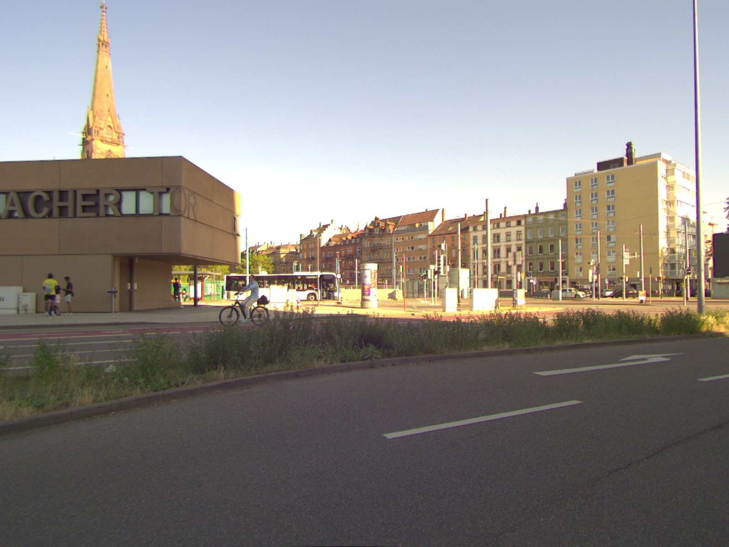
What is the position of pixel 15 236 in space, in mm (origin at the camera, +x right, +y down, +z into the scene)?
(-17881, -1816, 22270)

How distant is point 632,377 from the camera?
7.25 m

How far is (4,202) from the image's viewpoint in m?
25.7

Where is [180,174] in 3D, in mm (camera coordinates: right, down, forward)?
(-9148, -4694, 21927)

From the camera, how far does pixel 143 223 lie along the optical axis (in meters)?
21.9

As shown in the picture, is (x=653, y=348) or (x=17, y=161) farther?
(x=17, y=161)

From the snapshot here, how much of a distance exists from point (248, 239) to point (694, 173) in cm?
3580

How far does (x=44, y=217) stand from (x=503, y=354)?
2340 centimetres

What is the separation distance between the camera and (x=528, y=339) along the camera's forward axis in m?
10.4

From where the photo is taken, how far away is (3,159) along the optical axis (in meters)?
22.4

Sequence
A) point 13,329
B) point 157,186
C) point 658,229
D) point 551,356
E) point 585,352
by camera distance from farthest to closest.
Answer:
point 658,229 → point 157,186 → point 13,329 → point 585,352 → point 551,356

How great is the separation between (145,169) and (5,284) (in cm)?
890

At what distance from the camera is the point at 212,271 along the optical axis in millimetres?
43484

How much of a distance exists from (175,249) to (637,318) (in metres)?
19.4

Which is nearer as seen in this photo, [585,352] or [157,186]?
[585,352]

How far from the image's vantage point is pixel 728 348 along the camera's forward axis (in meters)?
10.6

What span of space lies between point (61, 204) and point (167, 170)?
5917 mm

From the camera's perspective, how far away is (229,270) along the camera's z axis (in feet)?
153

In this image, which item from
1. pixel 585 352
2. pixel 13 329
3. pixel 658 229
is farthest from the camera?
pixel 658 229

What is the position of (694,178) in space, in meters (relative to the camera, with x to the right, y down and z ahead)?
(11.24, -3.12, 15.82)

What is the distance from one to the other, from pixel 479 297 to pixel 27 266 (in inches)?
971

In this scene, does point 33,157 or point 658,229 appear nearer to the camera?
point 33,157

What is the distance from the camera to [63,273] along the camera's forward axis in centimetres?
2208
